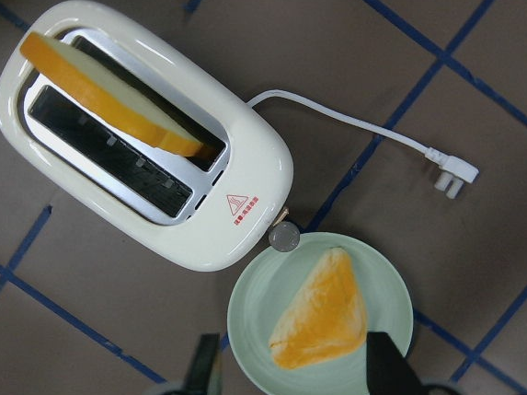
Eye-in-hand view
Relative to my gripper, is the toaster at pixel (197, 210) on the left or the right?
Left.
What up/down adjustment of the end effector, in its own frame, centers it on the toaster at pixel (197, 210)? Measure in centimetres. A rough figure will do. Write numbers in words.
Four centimetres up.
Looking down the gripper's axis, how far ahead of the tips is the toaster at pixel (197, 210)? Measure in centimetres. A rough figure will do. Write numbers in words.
Sixteen centimetres.
